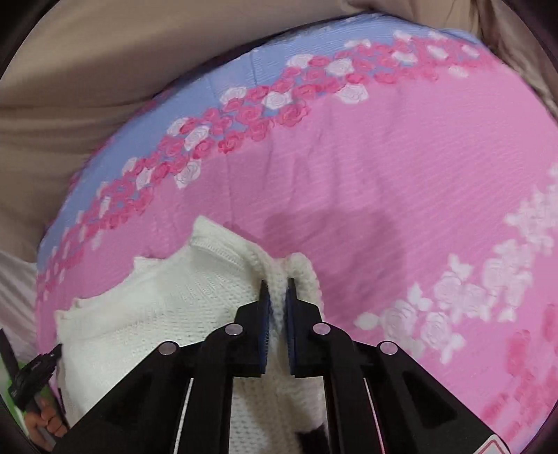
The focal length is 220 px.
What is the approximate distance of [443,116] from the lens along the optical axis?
0.137 metres

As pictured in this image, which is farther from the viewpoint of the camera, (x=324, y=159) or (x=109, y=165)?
(x=109, y=165)

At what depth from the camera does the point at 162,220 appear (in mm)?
202

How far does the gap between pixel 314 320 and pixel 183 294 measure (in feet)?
0.328

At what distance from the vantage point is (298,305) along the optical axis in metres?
0.095

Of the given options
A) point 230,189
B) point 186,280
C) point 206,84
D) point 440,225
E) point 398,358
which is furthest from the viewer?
point 206,84

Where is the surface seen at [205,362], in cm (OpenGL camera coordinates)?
(-2.5, -4.3, -6.0)

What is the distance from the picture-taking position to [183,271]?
0.491 ft

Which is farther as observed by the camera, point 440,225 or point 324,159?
point 324,159

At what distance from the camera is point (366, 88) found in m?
0.169

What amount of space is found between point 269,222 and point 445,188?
5.50 inches

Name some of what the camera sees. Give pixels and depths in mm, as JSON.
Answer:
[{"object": "roses", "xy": [453, 290], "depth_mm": 104}]

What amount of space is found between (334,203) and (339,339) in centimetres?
9.8

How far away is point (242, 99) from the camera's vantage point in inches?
8.53

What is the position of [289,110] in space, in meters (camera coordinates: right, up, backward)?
(0.011, 0.122, -0.188)

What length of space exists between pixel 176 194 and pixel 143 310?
122 mm

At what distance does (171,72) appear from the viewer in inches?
10.93

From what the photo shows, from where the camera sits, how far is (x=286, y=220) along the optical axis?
155mm
